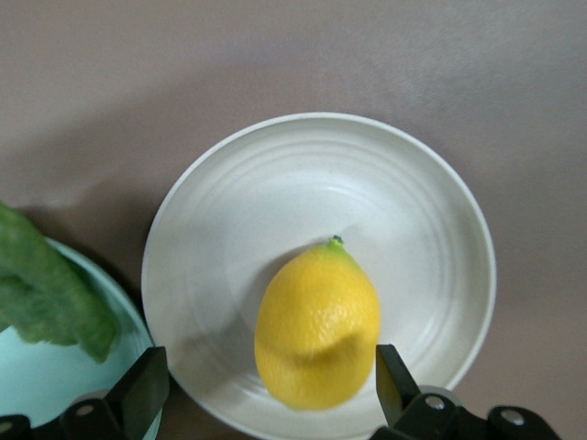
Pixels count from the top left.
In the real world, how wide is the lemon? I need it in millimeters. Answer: around 68 millimeters
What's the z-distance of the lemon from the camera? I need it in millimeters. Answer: around 161 millimeters
